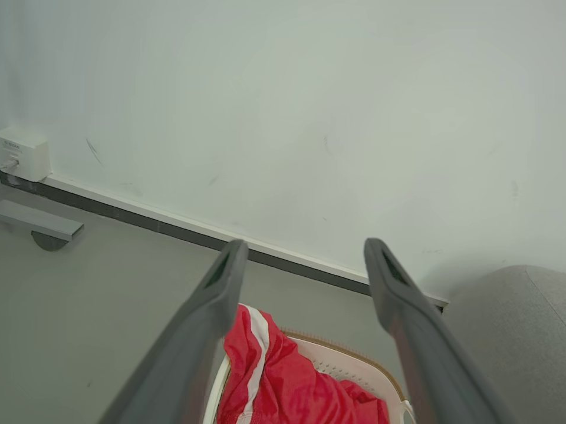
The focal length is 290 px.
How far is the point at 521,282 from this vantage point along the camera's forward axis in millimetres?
524

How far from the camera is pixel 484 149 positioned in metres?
0.562

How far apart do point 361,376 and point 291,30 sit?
24.11 inches

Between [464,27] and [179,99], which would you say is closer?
[464,27]

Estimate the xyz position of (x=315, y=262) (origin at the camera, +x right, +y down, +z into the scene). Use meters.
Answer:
(0.086, 0.136, 0.754)

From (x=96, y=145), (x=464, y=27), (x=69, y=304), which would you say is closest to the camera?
(x=464, y=27)

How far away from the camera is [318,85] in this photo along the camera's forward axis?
0.536 metres

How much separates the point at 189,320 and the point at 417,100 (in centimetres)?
58.4

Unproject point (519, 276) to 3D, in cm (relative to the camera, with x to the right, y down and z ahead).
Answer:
(47.7, 13.0, 53.7)

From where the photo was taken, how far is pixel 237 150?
2.033ft

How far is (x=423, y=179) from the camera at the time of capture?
2.000 ft

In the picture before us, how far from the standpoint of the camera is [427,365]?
58mm

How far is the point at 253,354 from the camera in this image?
0.394 metres

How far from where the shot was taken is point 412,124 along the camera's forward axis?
554 millimetres

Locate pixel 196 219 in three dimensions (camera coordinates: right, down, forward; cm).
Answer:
(-21.5, 2.0, 72.9)

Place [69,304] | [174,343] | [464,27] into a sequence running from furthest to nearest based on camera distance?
[69,304] > [464,27] > [174,343]

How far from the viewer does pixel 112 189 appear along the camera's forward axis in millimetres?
703

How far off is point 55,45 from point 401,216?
0.782 m

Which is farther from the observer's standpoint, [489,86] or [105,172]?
[105,172]

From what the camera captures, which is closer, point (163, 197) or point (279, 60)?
point (279, 60)

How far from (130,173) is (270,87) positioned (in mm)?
379

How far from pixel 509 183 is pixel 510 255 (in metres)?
0.222

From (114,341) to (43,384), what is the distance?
0.365 ft
